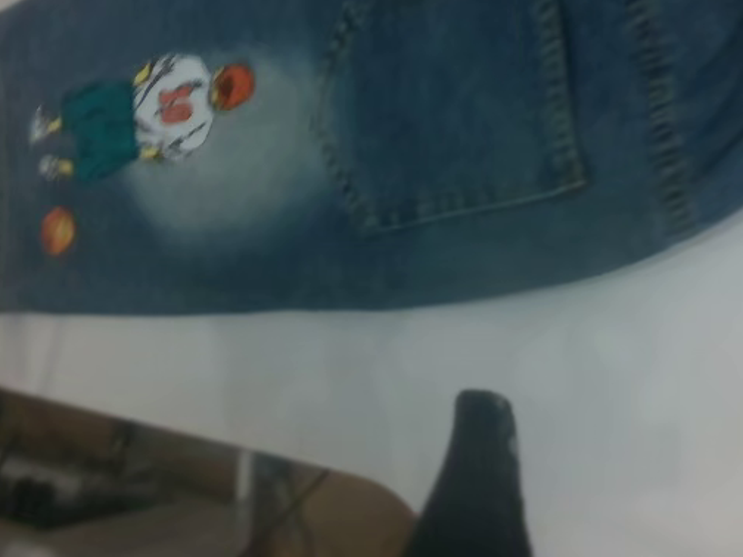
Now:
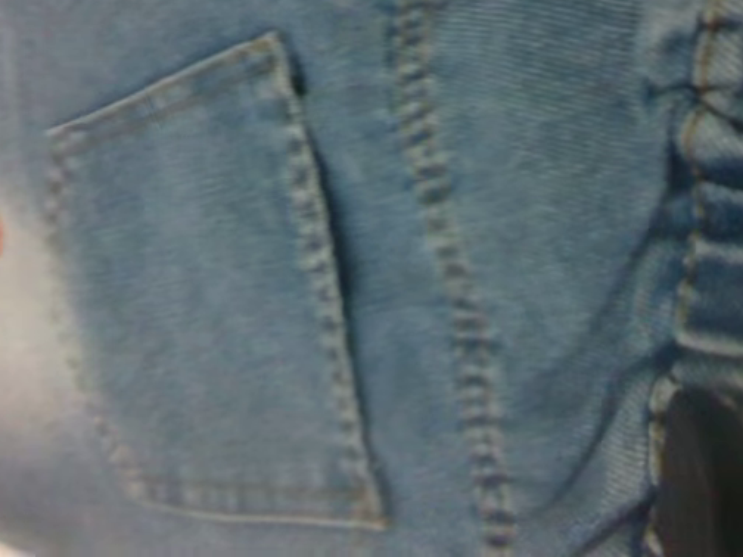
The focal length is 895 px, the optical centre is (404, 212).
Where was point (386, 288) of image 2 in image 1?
[584, 62]
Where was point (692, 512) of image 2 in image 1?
on the gripper
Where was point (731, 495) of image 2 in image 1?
on the gripper
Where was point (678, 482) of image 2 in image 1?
on the gripper
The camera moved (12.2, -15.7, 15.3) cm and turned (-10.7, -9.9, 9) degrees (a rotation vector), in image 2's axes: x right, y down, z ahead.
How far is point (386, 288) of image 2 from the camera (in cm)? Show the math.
In image 1: (584, 62)
Lens distortion: small
Without the rotation = (584, 62) rotated by (10.7, 9.9, -9) degrees = (724, -173)
Disparity in y = -173 - 288 = -461 px
Pixels from centre = -173 - 212 = -385 px
Depth = (focal length * move down - pixels from centre * move ahead) / disparity = (895 * (-15.7) - (-385) * 15.3) / (-461) = (-14051.5 - (-5890.5)) / (-461) = -8161 / (-461) = 17.7 cm
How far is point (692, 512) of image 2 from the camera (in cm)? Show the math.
In image 1: it moves with the camera, so can't triangulate
Depth: about 8.7 cm
